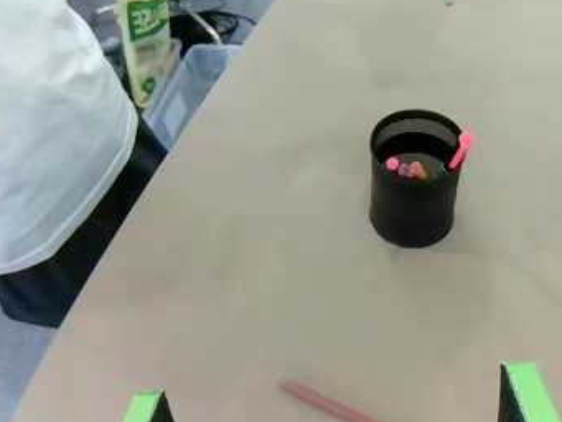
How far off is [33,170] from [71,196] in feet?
0.280

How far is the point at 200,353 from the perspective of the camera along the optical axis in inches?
20.10

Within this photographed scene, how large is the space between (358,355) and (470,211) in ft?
0.611

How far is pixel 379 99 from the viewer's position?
0.674 meters

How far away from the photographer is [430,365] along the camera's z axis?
47.7cm

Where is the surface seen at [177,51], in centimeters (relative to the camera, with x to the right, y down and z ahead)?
(-38.8, -58.6, 213.8)

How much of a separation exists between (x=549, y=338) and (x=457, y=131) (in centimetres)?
20.1

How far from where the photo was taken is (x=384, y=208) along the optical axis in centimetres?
52.3

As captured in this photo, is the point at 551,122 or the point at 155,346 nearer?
the point at 155,346

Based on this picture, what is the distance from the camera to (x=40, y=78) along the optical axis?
635mm

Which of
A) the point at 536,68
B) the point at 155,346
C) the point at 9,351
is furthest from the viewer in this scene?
the point at 9,351

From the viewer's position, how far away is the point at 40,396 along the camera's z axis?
1.644 feet

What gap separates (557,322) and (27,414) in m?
0.485

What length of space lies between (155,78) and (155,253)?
153.1cm

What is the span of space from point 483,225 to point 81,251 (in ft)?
1.809

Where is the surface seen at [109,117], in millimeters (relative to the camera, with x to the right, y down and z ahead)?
(-231, -125, 777)

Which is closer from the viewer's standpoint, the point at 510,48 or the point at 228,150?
the point at 228,150

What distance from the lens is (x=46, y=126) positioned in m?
0.668

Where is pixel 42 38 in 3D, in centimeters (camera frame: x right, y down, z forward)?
(-27.7, -19.8, 63.4)

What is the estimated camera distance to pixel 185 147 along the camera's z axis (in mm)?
665

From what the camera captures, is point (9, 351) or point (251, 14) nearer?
point (9, 351)

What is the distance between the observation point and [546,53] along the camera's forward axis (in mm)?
694

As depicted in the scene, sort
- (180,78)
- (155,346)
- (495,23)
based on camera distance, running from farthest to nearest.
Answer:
1. (180,78)
2. (495,23)
3. (155,346)
